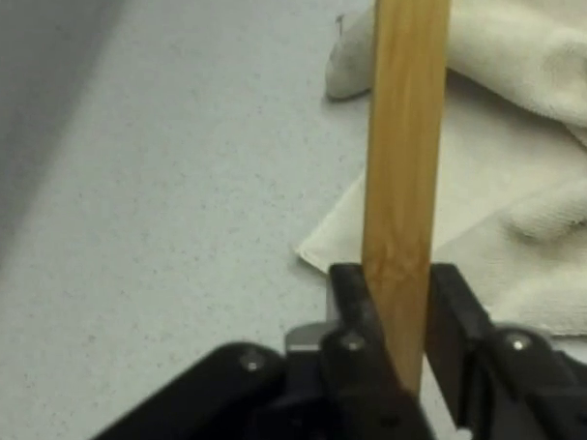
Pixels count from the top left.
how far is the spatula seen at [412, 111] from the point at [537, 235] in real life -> 165 mm
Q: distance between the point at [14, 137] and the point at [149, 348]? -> 231 mm
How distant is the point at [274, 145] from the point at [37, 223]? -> 181 mm
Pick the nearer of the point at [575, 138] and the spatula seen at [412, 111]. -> the spatula seen at [412, 111]
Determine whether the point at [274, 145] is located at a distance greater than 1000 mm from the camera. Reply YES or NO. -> NO
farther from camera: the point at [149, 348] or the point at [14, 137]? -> the point at [14, 137]
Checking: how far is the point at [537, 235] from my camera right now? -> 300 mm
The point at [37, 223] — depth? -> 478 mm
